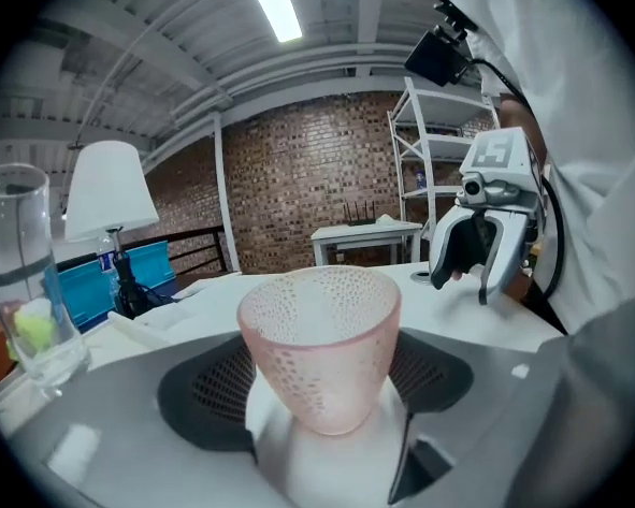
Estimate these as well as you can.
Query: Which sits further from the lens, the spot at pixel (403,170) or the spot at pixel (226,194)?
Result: The spot at pixel (226,194)
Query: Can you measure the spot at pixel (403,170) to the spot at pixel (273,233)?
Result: Roughly 1.75 m
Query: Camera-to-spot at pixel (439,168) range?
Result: Roughly 1.48 m
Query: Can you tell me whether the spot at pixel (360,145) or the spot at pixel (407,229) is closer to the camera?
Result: The spot at pixel (407,229)
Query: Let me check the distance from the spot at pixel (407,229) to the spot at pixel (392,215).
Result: Roughly 0.80 m
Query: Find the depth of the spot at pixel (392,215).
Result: Roughly 1.78 m
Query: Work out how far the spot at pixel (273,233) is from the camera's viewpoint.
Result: Roughly 2.03 m
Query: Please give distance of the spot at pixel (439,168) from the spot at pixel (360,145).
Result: Roughly 0.98 m
